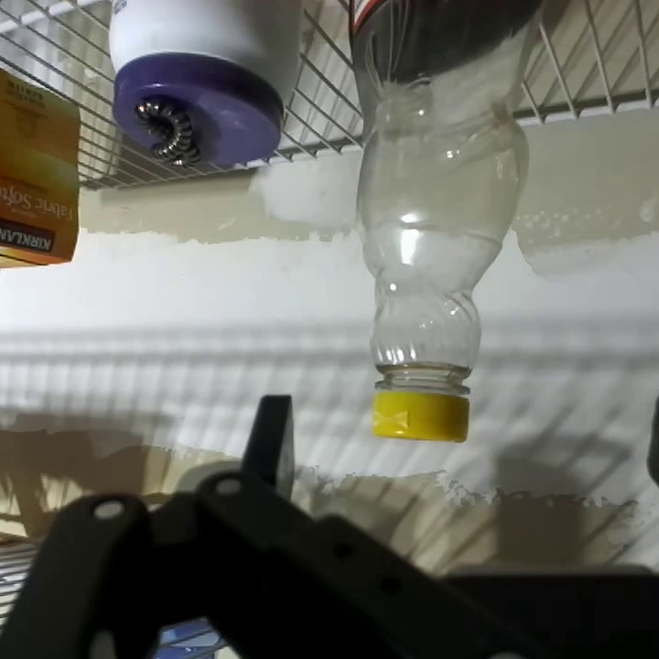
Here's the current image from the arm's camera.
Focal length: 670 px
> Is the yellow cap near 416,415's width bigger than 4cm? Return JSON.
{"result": false}
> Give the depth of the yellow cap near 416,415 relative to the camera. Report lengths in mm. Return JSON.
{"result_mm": 233}
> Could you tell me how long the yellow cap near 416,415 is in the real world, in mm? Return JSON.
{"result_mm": 33}
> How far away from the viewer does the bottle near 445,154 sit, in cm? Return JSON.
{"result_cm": 25.8}
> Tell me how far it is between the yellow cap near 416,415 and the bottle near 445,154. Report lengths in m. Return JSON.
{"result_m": 0.102}
